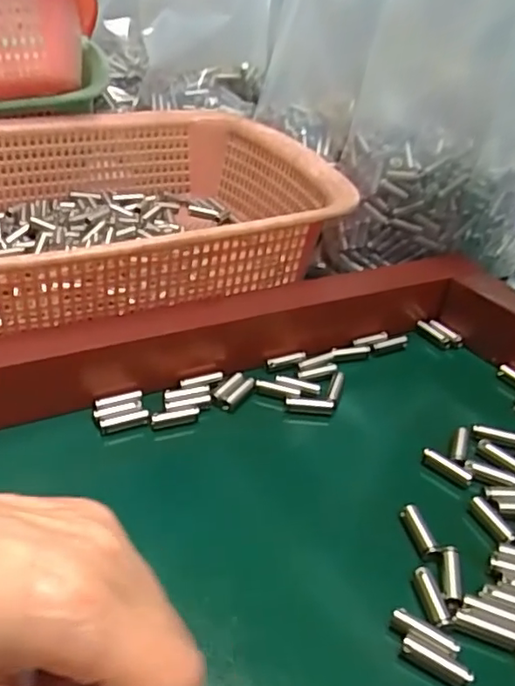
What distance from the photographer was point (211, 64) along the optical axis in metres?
0.520

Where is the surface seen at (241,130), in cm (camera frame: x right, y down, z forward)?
(-1.4, -16.7, 49.1)

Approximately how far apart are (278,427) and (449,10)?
317 mm

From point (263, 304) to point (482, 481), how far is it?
5.65 inches

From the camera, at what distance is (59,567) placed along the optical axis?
13.6 cm

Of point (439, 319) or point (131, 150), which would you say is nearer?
point (439, 319)

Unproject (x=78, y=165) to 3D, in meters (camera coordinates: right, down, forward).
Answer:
(-0.142, -0.139, 0.477)

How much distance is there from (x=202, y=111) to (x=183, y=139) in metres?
0.030

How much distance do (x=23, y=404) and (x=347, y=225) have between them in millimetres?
250

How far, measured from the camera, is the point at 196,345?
1.134ft

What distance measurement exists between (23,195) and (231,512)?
31.5 cm

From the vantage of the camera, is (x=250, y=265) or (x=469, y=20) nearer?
(x=250, y=265)

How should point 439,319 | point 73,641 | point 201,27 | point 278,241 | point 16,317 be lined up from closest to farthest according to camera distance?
1. point 73,641
2. point 16,317
3. point 278,241
4. point 439,319
5. point 201,27

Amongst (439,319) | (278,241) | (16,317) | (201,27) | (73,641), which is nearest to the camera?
(73,641)

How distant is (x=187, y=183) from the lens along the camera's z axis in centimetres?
52.0

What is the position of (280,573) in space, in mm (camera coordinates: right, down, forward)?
(20, 205, 519)

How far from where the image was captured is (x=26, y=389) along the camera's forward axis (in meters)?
0.283

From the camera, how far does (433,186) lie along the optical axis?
38.6cm

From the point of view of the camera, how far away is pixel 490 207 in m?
0.402

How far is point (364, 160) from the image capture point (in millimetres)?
409

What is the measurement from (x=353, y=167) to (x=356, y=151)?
11 mm

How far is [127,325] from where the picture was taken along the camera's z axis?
30.3 centimetres

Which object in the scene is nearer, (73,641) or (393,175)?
(73,641)
